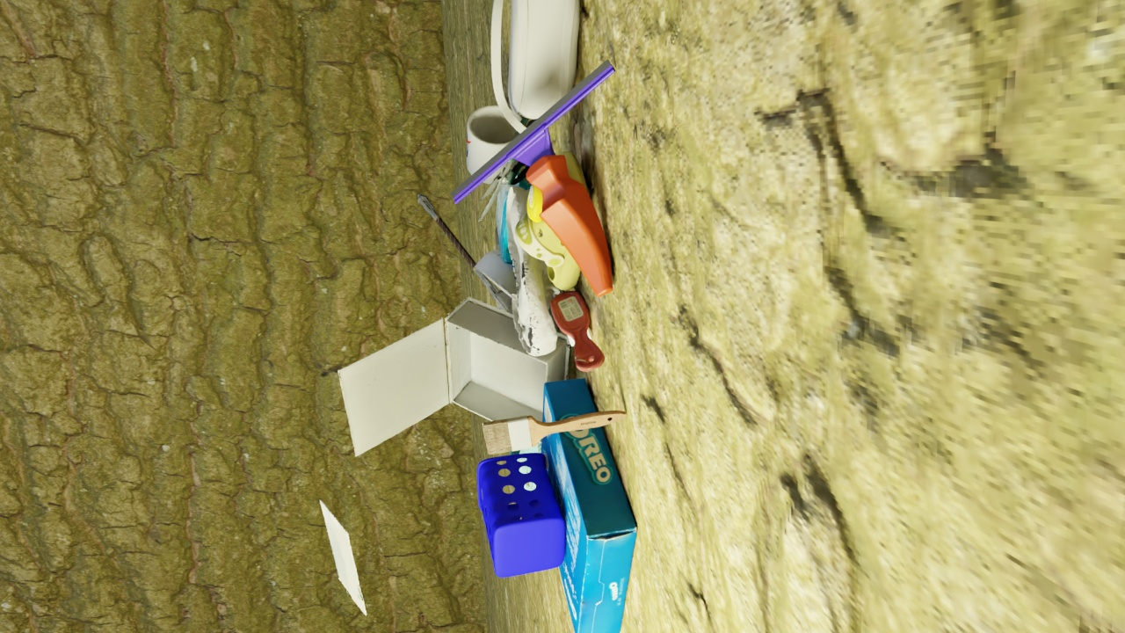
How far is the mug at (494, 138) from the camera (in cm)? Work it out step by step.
Edges: (467, 171), (514, 130)
Physical span across the line of sight: about 10.2 cm
Span in pixels = sqrt((514 - 467)^2 + (171 - 130)^2) = 62 px
Focal length: about 810 px
Distance = focal length * physical span / span in pixels = 810 * 10.2 / 62 = 133.3 cm
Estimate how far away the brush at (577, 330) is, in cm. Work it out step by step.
Edges: (561, 293), (596, 368)
Physical span across the line of sight: about 9.5 cm
Span in pixels = sqrt((596 - 561)^2 + (368 - 293)^2) = 83 px
Distance = focal length * physical span / span in pixels = 810 * 9.5 / 83 = 92.7 cm
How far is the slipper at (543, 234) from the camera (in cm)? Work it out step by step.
Edges: (564, 152), (559, 290)
Physical span across the line of sight: about 15.9 cm
Span in pixels = sqrt((564 - 559)^2 + (290 - 152)^2) = 138 px
Distance = focal length * physical span / span in pixels = 810 * 15.9 / 138 = 93.3 cm
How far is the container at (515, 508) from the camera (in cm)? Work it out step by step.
Edges: (507, 454), (535, 571)
Physical span across the line of sight: about 13.9 cm
Span in pixels = sqrt((535 - 507)^2 + (571 - 454)^2) = 120 px
Distance = focal length * physical span / span in pixels = 810 * 13.9 / 120 = 93.8 cm
